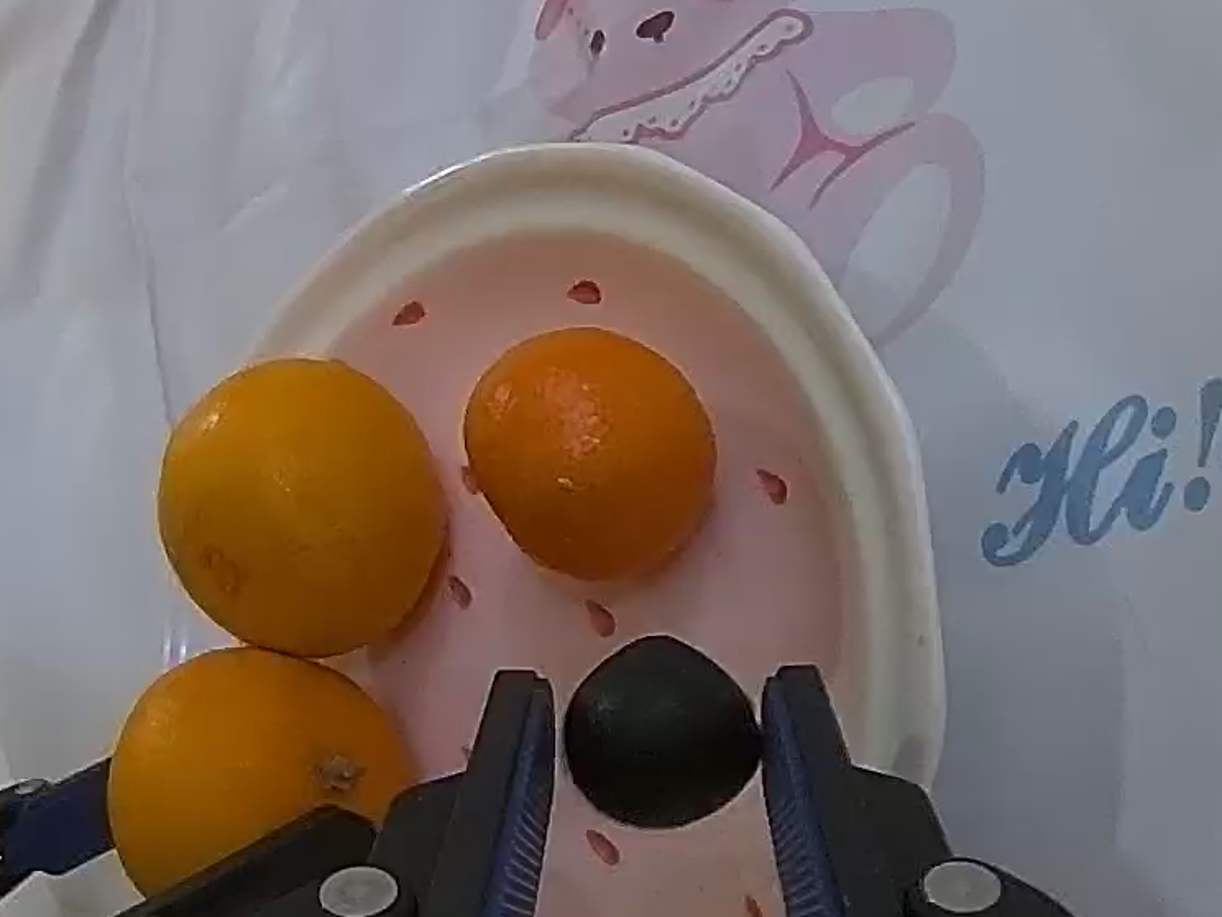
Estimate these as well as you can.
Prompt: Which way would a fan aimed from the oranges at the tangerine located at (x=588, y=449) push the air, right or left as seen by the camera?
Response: right

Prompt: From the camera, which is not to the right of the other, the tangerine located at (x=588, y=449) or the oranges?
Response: the oranges

